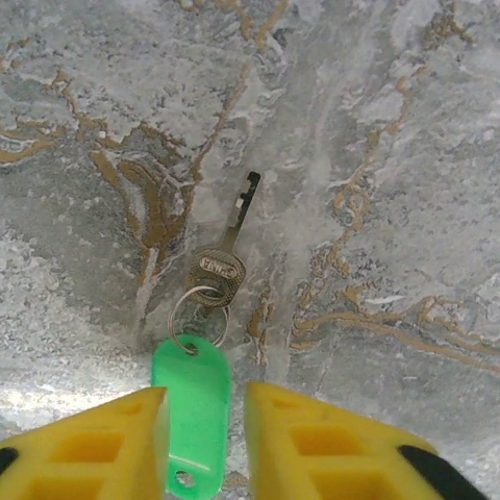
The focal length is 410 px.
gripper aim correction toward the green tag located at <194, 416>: 0.3 centimeters to the left, then 1.1 centimeters down
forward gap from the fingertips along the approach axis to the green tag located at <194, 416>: 0.7 centimeters
